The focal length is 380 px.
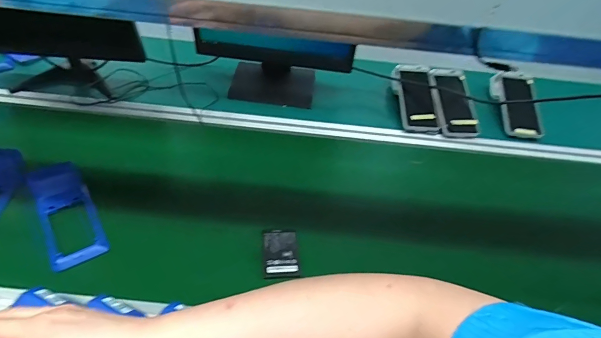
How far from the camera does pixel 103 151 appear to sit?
89.8 centimetres

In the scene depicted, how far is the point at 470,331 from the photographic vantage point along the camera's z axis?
0.26 meters

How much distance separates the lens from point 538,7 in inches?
10.34

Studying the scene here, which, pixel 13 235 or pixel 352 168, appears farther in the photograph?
pixel 352 168

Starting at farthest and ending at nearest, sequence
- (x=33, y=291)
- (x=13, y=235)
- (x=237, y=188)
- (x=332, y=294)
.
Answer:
(x=237, y=188), (x=13, y=235), (x=33, y=291), (x=332, y=294)

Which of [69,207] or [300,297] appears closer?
[300,297]

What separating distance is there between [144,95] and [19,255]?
41.5 cm

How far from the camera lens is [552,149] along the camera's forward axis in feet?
2.84

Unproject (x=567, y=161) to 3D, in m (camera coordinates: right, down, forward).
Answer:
(0.599, -0.017, 0.857)

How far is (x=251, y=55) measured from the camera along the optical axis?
89.3 cm

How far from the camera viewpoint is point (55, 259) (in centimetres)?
58.8

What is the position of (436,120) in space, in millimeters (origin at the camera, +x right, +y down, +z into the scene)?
(296, -106, 832)

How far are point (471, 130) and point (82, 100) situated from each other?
843 millimetres

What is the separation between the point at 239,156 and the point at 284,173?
11.2cm

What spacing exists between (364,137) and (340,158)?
7.0 cm

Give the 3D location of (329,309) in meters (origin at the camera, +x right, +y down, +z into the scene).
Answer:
(0.023, 0.109, 0.298)

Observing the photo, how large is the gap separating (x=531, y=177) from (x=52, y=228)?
94.0 centimetres

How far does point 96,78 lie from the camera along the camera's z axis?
85.8 cm

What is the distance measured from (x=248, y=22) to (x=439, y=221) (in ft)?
1.97

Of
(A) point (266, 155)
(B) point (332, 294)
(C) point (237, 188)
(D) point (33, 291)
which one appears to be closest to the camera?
(B) point (332, 294)

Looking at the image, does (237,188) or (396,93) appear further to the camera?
(396,93)

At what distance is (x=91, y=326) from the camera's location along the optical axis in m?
0.28

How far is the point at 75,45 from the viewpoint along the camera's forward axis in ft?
2.65
